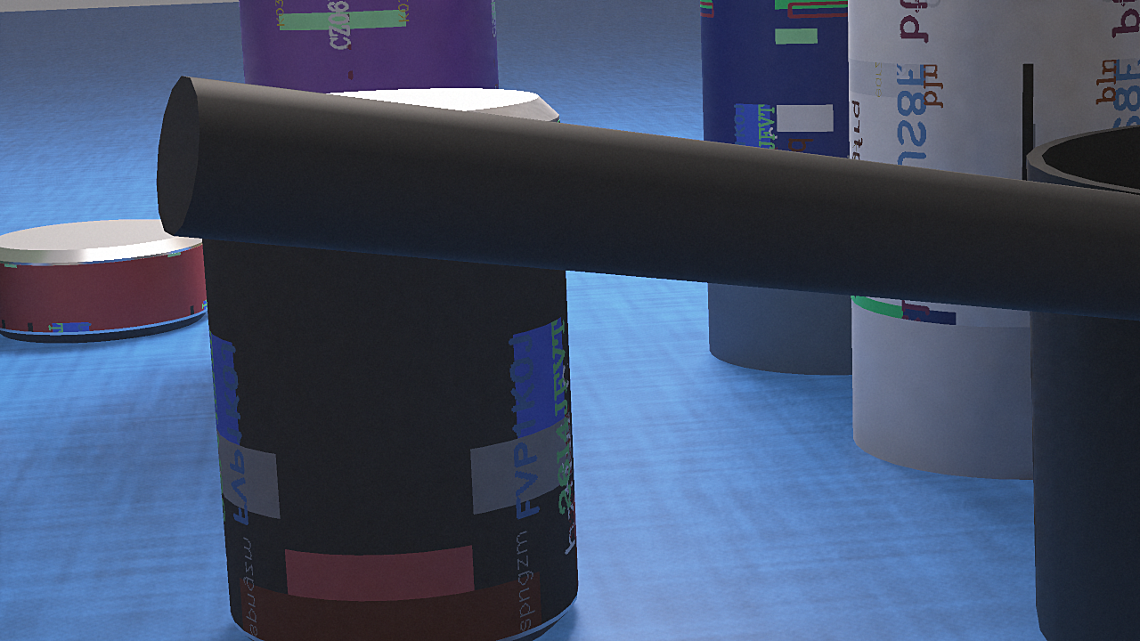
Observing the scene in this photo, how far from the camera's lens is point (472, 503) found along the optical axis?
1.258 feet

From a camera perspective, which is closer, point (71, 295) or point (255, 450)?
point (255, 450)

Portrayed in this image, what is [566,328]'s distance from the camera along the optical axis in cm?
40.7

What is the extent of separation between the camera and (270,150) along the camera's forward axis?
262 millimetres

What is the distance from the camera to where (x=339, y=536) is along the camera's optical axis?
0.38m

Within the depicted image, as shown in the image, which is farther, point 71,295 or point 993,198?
point 71,295

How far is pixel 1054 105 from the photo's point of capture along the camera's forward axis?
48.6cm

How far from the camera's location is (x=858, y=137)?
1.719 ft

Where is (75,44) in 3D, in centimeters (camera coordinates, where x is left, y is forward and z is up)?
(76.8, 305.4, 43.0)

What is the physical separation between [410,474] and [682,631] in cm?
7.0

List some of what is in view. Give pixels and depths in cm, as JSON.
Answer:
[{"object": "can", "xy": [99, 281], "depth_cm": 72.2}]

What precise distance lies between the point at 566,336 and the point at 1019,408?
5.96 inches

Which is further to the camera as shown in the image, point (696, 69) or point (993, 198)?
point (696, 69)

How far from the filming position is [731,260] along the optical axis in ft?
0.97

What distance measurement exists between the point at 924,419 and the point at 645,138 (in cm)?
24.2

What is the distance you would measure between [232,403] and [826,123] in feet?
0.91

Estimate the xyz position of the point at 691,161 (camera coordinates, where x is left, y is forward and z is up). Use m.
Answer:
(-0.018, 0.292, 0.024)

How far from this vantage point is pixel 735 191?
293 millimetres
